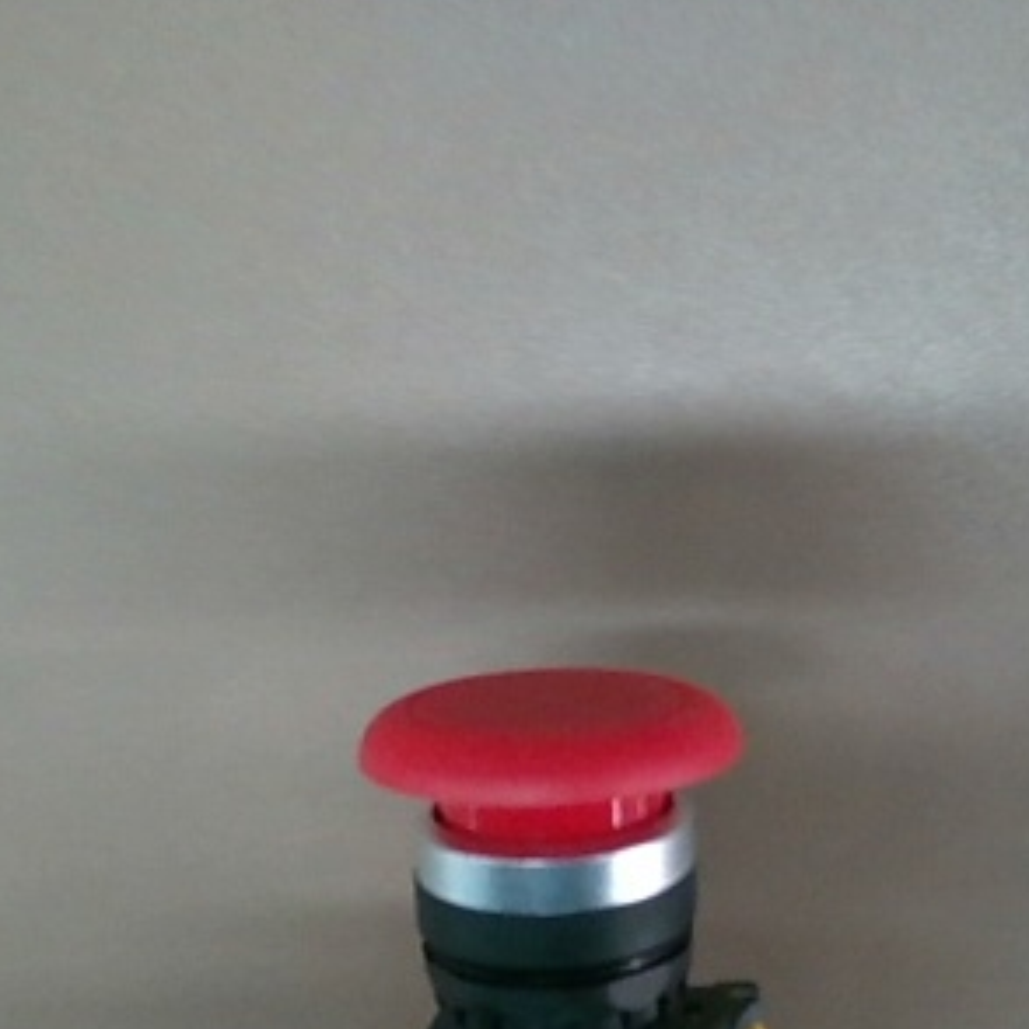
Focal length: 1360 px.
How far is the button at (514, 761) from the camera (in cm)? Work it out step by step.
Physical size ≈ 3.7 cm
Edges: (362, 761), (733, 761)
Size in pixels = 733 - 362 = 371 px
Distance from the camera = focal length × physical size / size in pixels = 1360 × 3.7 / 371 = 13.6 cm
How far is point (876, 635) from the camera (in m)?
0.22
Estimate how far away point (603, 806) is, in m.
0.14
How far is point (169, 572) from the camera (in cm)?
22.5
